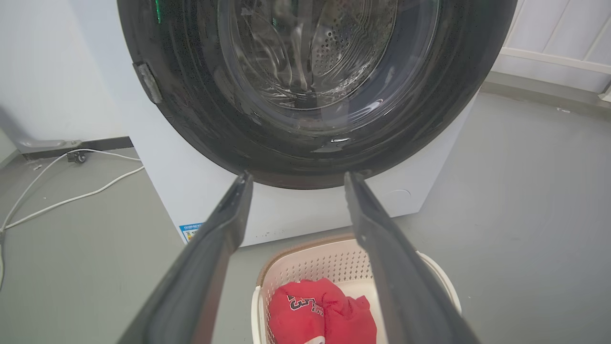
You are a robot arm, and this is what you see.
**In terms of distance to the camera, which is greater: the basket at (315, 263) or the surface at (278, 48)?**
basket at (315, 263)

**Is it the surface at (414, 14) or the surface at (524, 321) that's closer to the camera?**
surface at (414, 14)

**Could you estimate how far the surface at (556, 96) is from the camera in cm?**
123.7

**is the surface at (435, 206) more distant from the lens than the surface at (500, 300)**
Yes

